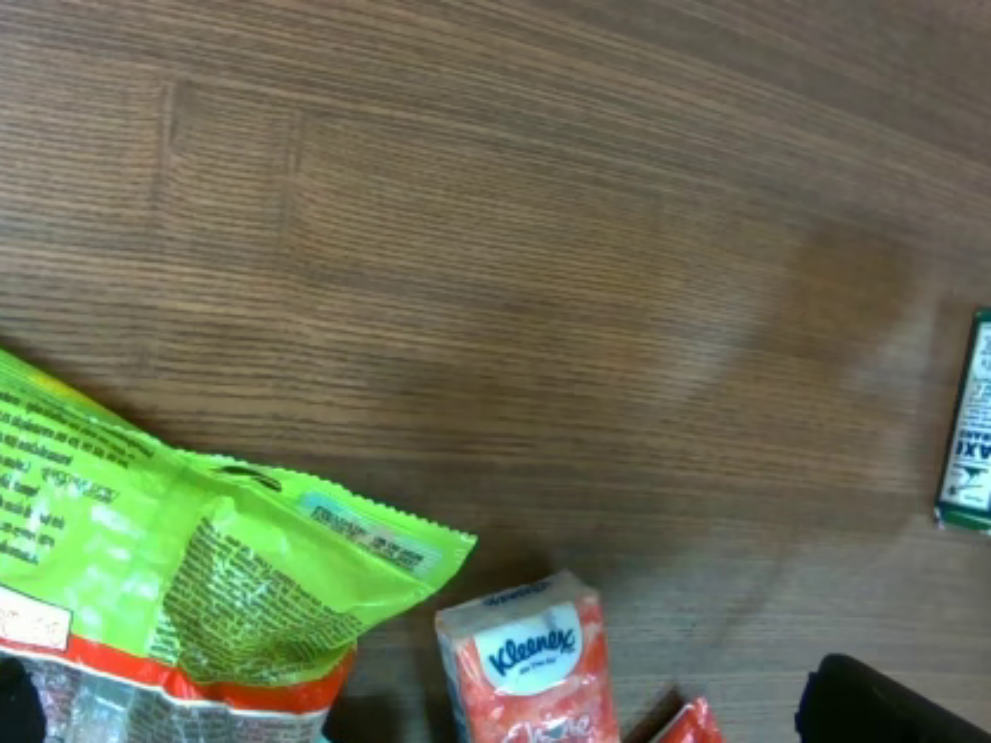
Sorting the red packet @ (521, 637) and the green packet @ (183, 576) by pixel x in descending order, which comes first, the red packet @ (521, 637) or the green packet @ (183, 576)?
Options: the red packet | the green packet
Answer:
the red packet
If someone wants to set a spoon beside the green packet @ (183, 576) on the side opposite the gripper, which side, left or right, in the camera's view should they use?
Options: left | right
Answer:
left
